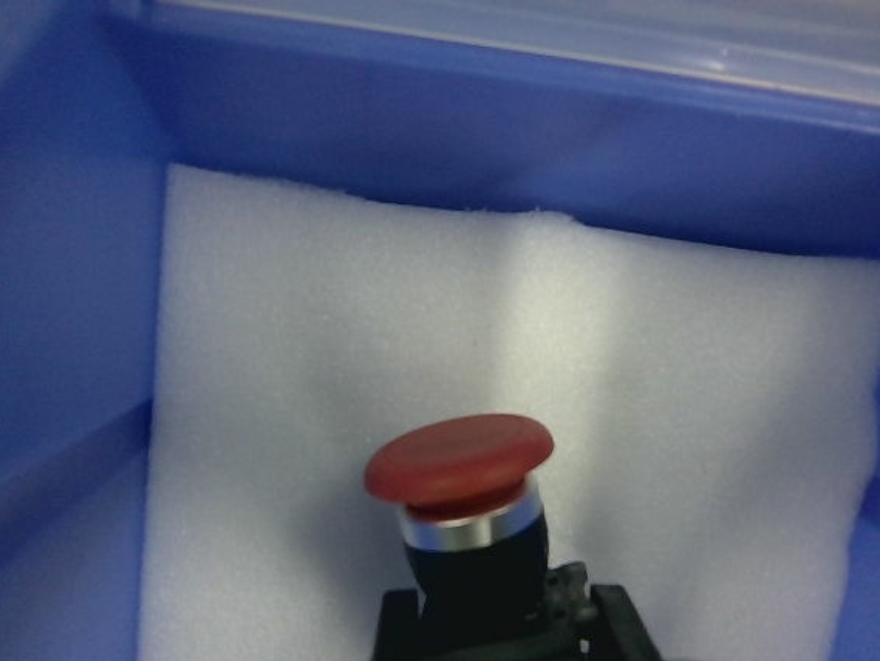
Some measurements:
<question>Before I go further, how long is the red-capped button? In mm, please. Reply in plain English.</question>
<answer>The real-world length of the red-capped button comes to approximately 38 millimetres.</answer>
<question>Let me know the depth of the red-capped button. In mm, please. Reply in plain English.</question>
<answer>The range from the camera to the red-capped button is 137 millimetres.</answer>
